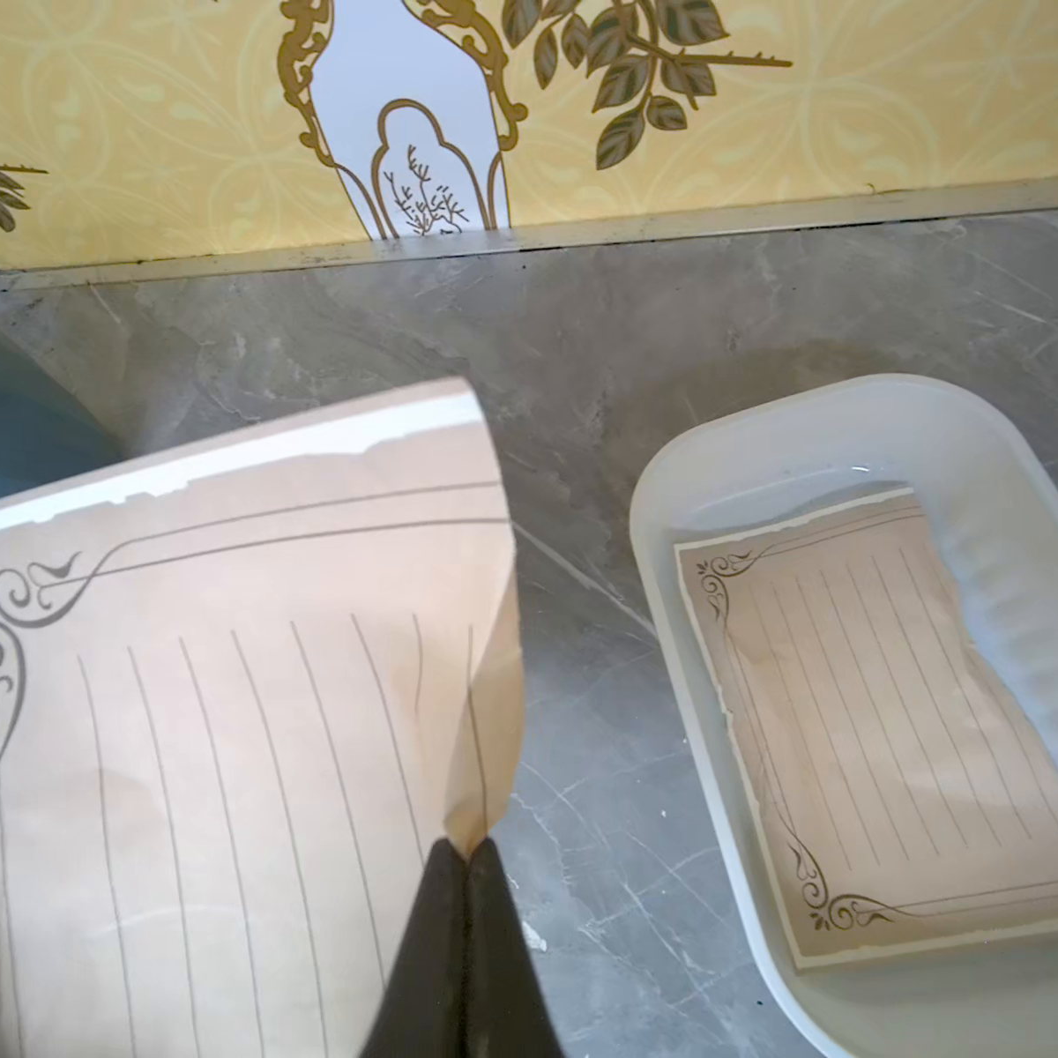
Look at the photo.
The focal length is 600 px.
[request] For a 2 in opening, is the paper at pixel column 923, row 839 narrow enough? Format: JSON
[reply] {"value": false}
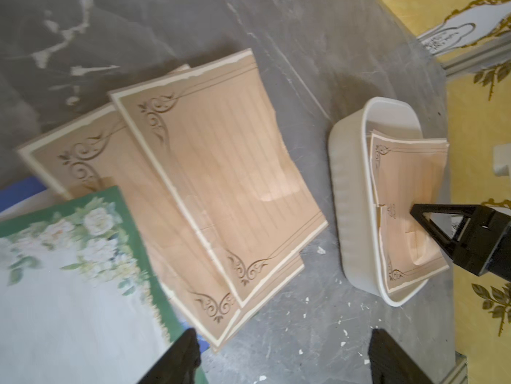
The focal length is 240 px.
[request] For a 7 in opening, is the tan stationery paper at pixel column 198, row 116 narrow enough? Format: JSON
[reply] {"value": true}
